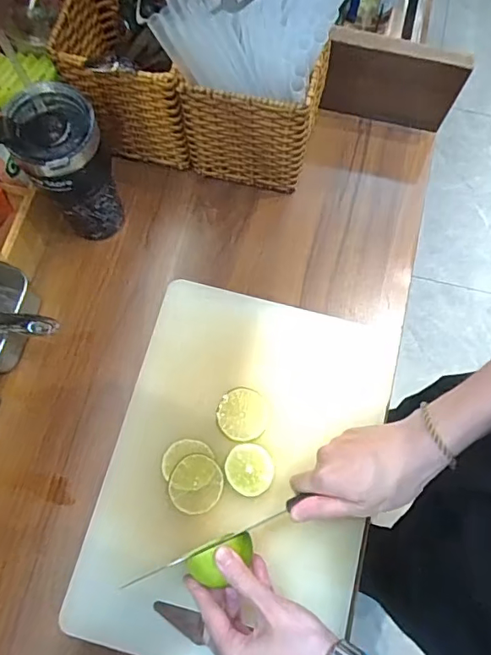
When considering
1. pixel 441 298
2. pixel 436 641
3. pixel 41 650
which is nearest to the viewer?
pixel 41 650

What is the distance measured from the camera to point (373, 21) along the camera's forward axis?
68.2 centimetres

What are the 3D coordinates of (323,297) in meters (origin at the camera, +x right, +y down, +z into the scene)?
(0.084, -0.033, 0.543)

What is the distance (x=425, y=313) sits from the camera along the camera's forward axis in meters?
1.406

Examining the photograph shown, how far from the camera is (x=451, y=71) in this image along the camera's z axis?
20.36 inches

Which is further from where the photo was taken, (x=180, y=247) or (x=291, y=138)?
(x=180, y=247)

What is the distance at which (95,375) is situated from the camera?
51.9 cm

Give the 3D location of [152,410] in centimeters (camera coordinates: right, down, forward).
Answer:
(-9.3, 8.3, 49.7)

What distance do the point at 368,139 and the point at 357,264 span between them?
15.8 centimetres

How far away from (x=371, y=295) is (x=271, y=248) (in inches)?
4.79

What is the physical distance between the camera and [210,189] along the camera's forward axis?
0.572 metres

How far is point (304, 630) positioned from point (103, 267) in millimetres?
394

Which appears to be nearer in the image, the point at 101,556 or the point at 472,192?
the point at 101,556

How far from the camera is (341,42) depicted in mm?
510

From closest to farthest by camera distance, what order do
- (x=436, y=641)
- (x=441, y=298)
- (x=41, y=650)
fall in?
1. (x=41, y=650)
2. (x=436, y=641)
3. (x=441, y=298)

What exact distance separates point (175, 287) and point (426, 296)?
107.3cm

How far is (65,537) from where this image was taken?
475 mm

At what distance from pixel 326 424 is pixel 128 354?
0.219m

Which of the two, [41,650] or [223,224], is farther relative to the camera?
[223,224]

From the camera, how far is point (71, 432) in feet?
1.646

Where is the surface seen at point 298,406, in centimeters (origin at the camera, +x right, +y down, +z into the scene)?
(5.2, 7.8, 49.1)

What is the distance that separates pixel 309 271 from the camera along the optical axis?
1.821 feet

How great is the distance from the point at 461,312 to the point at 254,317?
105.3cm
